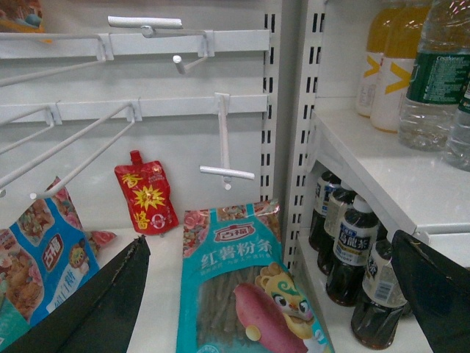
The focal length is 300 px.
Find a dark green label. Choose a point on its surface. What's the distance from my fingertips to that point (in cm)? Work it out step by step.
Where the fingertips would meet: pixel (267, 251), depth ≈ 10.0 cm
Dark green label: pixel (439, 75), depth ≈ 32.8 cm
Ahead = object depth - fingertip depth = 32.8 - 10.0 = 22.8 cm
Right of the fingertips ≈ 21.3 cm
Down from the fingertips ≈ -14.5 cm
Distance = sqrt(ahead^2 + right^2 + down^2) = sqrt(22.8^2 + 21.3^2 + (-14.5)^2) = 34.4 cm
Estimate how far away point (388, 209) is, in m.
0.28
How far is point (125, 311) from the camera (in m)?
0.08
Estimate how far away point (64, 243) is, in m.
0.35
